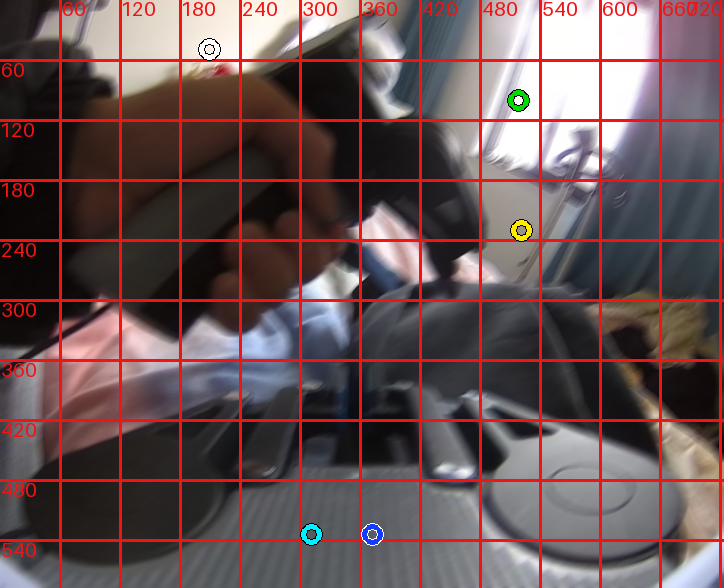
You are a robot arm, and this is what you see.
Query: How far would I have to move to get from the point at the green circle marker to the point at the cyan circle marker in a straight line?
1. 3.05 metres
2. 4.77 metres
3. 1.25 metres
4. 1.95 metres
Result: 4
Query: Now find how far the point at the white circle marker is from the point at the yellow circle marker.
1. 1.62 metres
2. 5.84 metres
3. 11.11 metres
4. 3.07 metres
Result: 1
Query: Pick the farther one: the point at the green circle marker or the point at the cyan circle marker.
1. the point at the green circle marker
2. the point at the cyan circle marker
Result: 1
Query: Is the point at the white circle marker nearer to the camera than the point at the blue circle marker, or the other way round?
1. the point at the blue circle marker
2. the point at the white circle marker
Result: 1
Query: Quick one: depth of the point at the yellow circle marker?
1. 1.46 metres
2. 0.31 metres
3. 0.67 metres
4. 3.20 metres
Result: 1
